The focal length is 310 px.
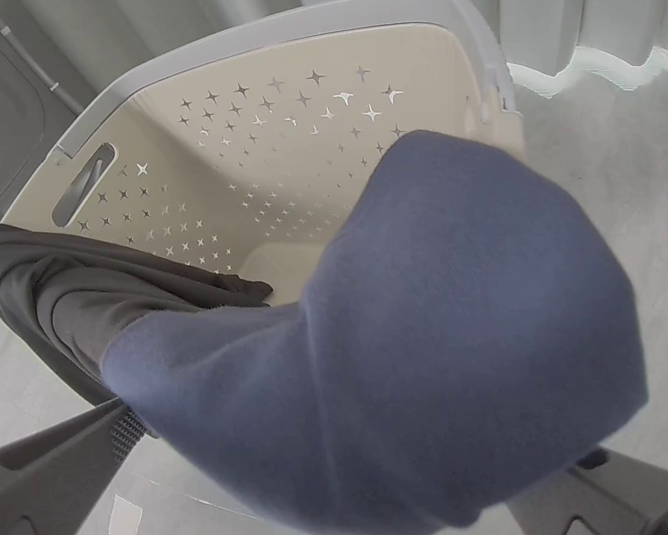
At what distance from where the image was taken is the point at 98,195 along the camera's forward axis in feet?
0.940

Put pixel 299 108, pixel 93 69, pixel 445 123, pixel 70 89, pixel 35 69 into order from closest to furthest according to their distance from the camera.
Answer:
pixel 445 123 → pixel 299 108 → pixel 35 69 → pixel 70 89 → pixel 93 69

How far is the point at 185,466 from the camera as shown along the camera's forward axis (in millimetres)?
400

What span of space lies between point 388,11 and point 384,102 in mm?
76

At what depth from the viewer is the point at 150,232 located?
35.7 cm

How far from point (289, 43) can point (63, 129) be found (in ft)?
1.827

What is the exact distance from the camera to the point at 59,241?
0.690ft

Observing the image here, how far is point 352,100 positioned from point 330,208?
172 millimetres

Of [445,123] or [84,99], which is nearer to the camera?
[445,123]

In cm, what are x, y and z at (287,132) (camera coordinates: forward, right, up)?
(30.5, -4.6, 13.9)

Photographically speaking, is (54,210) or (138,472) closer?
(54,210)

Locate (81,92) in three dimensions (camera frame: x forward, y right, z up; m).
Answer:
(0.499, -0.555, 0.384)

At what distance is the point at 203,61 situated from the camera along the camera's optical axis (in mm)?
247

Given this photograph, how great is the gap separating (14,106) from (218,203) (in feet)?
1.455

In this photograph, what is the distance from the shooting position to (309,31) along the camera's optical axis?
0.667ft

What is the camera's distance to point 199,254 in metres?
0.437

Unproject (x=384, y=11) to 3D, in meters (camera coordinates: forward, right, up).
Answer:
(0.175, 0.040, 0.172)

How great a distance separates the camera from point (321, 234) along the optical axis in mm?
473

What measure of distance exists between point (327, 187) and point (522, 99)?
51.8cm

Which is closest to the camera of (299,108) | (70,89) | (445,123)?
(445,123)

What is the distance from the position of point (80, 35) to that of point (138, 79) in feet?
1.615

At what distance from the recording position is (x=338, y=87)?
0.240m
